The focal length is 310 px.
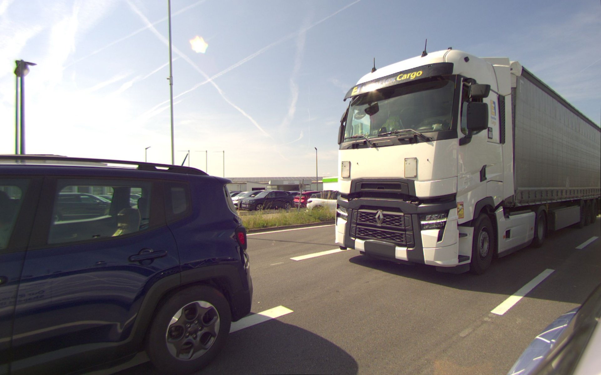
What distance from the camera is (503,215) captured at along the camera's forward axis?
5909mm

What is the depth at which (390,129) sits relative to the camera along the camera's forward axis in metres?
5.55

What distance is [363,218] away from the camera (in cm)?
571

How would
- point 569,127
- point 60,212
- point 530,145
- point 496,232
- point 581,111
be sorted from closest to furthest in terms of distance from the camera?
point 60,212, point 496,232, point 530,145, point 569,127, point 581,111

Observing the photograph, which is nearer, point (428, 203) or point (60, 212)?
point (60, 212)

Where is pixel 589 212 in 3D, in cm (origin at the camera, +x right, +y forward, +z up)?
(1114, 1182, -105)

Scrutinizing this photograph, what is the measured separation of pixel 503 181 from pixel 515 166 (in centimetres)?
73

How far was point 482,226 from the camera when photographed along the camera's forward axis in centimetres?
511

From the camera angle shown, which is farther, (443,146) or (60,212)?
(443,146)

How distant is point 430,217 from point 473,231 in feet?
2.68

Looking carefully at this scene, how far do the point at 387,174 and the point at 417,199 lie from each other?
623 mm

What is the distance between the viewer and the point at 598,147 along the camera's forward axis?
12.5 meters

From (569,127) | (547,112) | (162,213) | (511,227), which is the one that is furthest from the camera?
(569,127)

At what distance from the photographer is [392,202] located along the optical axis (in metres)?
5.24

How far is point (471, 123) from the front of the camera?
4746 millimetres

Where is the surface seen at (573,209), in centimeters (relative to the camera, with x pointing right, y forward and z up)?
(881, 989, -79)

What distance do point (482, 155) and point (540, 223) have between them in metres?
4.26

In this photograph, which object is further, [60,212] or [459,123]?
[459,123]

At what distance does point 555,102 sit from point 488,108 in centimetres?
452

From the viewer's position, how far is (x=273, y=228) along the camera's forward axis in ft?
34.2

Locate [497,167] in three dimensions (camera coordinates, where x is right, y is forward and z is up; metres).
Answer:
(3.70, 5.71, 0.30)

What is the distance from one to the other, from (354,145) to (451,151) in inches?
69.0

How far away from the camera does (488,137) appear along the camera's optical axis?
5292 mm
